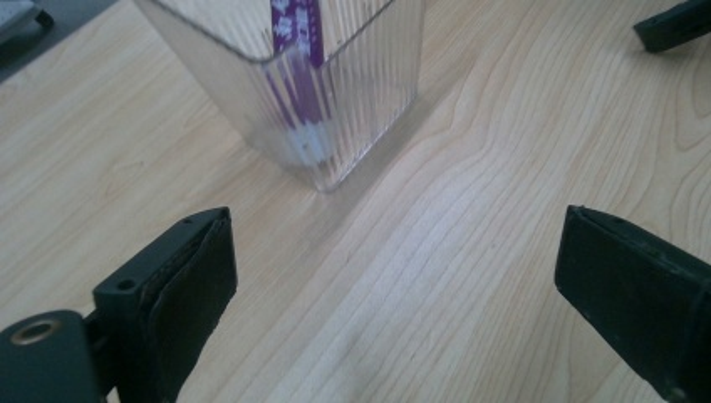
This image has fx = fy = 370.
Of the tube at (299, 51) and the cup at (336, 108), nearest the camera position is the tube.
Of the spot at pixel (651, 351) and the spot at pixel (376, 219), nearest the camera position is the spot at pixel (651, 351).
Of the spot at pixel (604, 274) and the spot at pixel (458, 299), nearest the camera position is the spot at pixel (604, 274).
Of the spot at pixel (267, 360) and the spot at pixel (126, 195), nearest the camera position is the spot at pixel (267, 360).
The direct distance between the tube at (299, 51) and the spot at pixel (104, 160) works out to 20.1 cm.
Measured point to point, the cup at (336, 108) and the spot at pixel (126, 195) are 16.3 cm apart.
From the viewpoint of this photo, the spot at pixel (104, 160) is 25.7 cm away.
